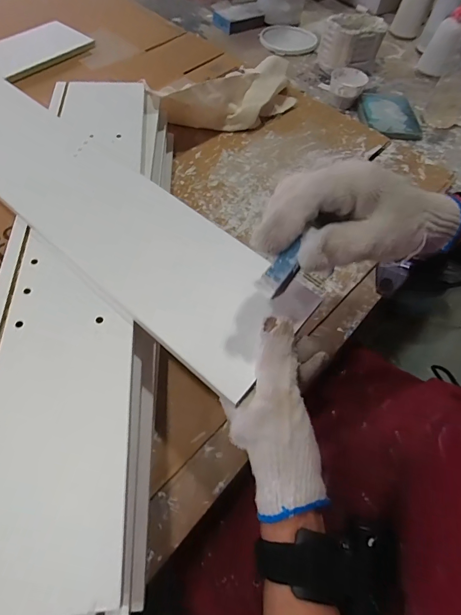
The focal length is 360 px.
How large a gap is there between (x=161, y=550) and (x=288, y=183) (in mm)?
301

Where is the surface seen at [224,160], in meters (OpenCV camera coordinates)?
(-0.009, -0.229, 0.549)

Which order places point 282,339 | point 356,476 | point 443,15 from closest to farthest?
point 282,339 < point 356,476 < point 443,15

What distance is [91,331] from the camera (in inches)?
11.81

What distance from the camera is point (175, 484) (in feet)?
1.093

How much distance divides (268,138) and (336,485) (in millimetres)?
502

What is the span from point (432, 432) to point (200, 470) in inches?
7.62

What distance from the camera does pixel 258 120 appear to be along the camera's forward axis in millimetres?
583

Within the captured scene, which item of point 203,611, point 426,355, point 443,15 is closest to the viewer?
point 203,611

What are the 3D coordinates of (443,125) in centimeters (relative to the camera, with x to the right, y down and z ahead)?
(38.7, -33.3, 65.4)

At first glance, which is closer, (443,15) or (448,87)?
(448,87)

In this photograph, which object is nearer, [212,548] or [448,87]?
[212,548]

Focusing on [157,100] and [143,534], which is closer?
[143,534]

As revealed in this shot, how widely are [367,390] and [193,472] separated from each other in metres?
0.223

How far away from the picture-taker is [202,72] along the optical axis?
0.659 m

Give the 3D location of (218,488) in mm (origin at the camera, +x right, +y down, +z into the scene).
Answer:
(-12, 157, 333)

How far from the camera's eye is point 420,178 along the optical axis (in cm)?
55.2

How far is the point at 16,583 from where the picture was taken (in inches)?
8.45

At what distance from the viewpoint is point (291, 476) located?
25.9 cm

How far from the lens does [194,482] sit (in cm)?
33.5

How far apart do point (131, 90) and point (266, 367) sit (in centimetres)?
44.1

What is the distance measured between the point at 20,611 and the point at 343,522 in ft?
0.730

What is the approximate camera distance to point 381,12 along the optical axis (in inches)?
36.28
